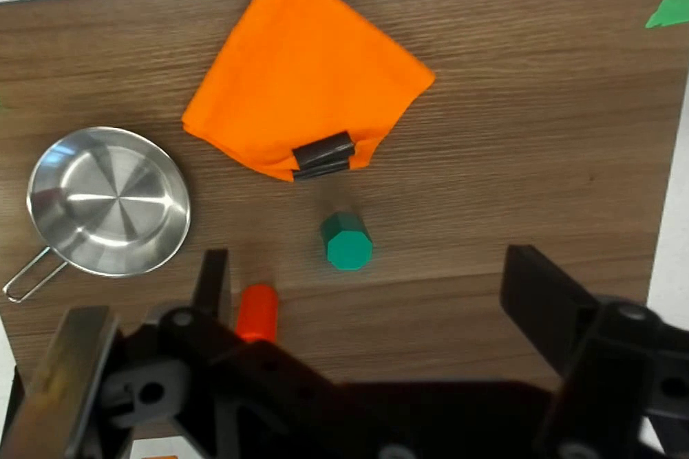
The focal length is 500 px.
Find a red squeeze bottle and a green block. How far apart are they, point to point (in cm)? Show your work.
Red squeeze bottle: pixel (258, 313), depth ≈ 43.5 cm
Green block: pixel (343, 234), depth ≈ 43.4 cm
Gap across the image ≈ 10.0 cm
Depth gap = 43.5 − 43.4 = 0.1 cm
Straight-line distance = √(gap across the image² + depth gap²) = √(10.0² + 0.1²) = 10.0 cm
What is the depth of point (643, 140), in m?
0.444
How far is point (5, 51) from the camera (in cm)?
41.3
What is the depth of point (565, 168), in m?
0.454
